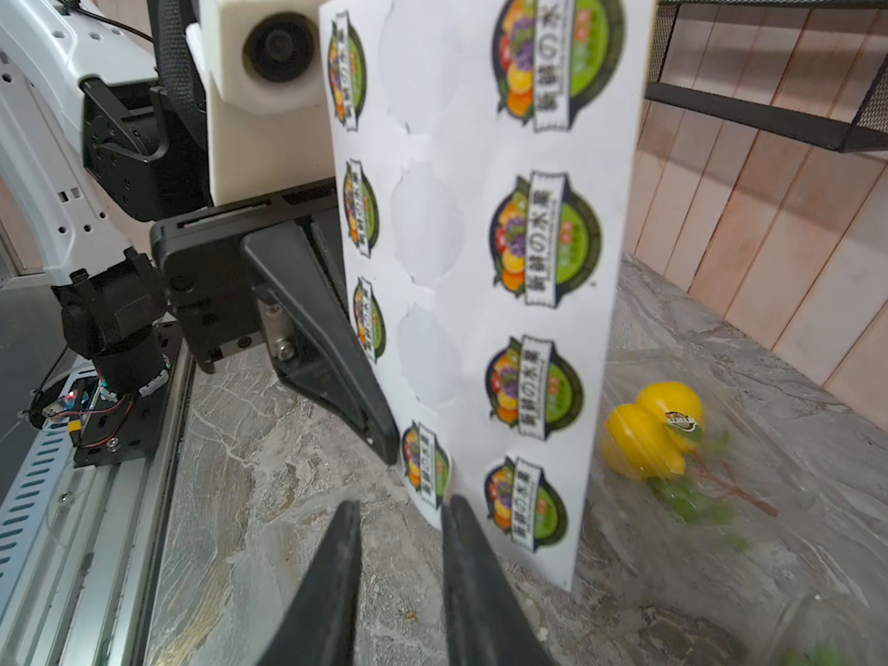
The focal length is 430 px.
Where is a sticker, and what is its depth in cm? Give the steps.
Location: (559, 34)
Endpoints: (501, 10), (616, 66)
Apparent span = √((616 − 501)² + (66 − 10)²) = 128 px
Physical span ≈ 1.9 cm
Depth = focal length × physical span / apparent span = 430 × 1.9 / 128 = 6.4 cm
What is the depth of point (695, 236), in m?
0.669
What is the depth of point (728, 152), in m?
0.608
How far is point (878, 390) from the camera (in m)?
0.475
